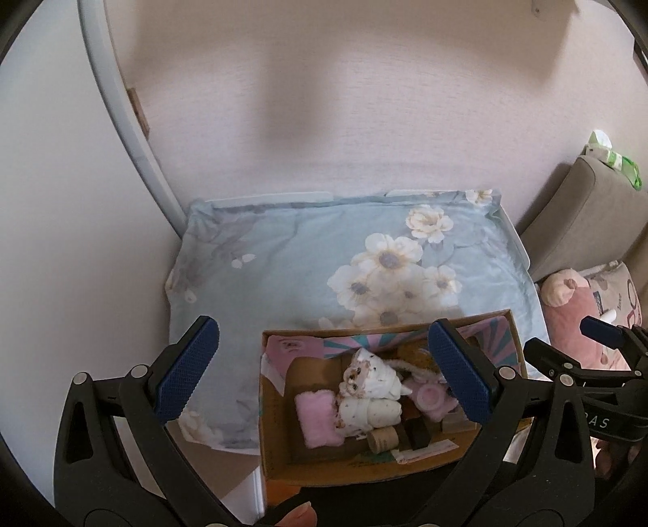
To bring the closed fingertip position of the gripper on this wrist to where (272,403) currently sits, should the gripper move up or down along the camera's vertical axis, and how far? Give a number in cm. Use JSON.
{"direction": "down", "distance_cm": 13.0}

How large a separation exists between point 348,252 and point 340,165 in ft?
0.521

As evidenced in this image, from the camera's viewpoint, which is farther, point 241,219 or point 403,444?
point 241,219

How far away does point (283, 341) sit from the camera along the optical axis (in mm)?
277

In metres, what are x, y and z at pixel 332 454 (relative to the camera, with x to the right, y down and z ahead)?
(0.013, 0.262, 0.265)

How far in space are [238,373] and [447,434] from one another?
332mm

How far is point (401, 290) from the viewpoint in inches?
16.81

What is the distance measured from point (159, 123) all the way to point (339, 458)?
570 mm

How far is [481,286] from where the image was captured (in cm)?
42.7

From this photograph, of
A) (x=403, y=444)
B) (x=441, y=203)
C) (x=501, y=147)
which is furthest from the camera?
(x=441, y=203)

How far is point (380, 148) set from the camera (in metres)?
0.390

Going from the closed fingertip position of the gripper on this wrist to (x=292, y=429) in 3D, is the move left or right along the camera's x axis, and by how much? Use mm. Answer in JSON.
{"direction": "left", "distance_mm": 41}

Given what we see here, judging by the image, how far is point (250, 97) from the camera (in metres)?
0.295

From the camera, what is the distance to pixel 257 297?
41.9cm

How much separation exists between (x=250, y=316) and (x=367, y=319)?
195 millimetres

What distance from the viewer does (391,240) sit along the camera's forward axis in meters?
0.480

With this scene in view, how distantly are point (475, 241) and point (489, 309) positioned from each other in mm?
159

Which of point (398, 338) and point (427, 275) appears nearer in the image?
point (398, 338)

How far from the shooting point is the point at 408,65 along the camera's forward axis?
0.262m

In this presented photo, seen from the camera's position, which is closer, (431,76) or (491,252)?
(431,76)

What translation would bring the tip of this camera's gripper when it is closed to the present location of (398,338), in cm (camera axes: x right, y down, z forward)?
(10.2, 6.9, 18.4)

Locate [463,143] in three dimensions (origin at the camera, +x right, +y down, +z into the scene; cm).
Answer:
(26.3, -22.0, 37.1)

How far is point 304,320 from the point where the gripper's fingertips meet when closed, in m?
0.276

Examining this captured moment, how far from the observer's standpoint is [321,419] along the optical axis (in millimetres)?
271

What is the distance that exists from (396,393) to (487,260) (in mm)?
357

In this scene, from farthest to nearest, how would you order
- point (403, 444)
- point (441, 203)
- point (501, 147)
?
point (441, 203) → point (501, 147) → point (403, 444)

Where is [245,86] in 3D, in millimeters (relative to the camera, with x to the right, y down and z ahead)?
(-110, -249, 278)
